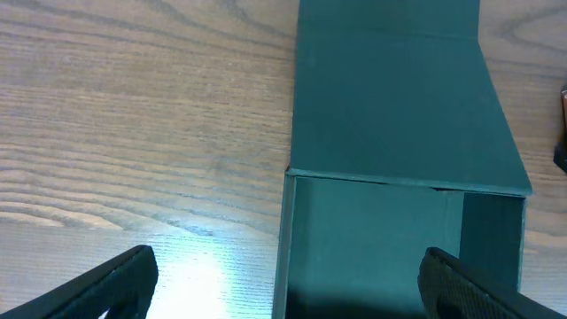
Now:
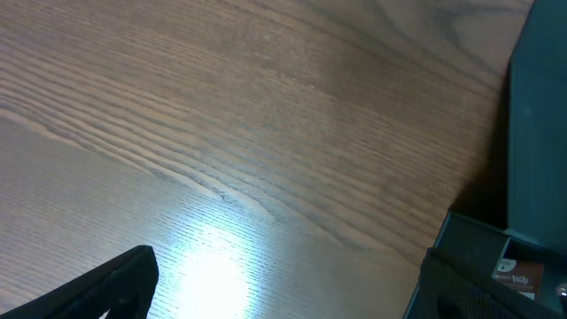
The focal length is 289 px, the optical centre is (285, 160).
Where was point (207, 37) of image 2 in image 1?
[7, 72]
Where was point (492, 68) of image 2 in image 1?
[284, 32]
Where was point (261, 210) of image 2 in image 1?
[107, 224]
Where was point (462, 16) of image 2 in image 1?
out of view
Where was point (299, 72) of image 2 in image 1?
[106, 83]
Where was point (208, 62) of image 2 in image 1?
[14, 96]
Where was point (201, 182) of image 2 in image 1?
[39, 215]
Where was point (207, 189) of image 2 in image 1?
[47, 219]
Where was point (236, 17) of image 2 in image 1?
[31, 46]
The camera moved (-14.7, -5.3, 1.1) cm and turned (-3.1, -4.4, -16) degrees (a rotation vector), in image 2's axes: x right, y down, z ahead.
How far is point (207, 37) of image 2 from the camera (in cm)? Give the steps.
Same point in image 1: (7, 72)
Lens distortion: small
With the camera's turn undone = (7, 72) rotated by (3.1, 4.4, 16) degrees = (75, -7)
Parallax in x = 75 − 207 = -132 px
Pixels from centre = 75 − 285 = -210 px
Depth = (focal length × move right − pixels from centre × move ahead) ÷ parallax = (289 × (-14.7) − (-210) × 1.1) ÷ (-132) = (-4248.3 − (-231)) ÷ (-132) = -4017.3 ÷ (-132) = 30.4 cm
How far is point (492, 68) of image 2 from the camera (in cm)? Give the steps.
Same point in image 1: (284, 32)
Lens distortion: small
With the camera's turn undone = (284, 32) rotated by (3.1, 4.4, 16) degrees = (345, 20)
Parallax in x = 345 − 492 = -147 px
Pixels from centre = 345 − 285 = 60 px
Depth = (focal length × move right − pixels from centre × move ahead) ÷ parallax = (289 × (-14.7) − 60 × 1.1) ÷ (-147) = (-4248.3 − 66) ÷ (-147) = -4314.3 ÷ (-147) = 29.3 cm
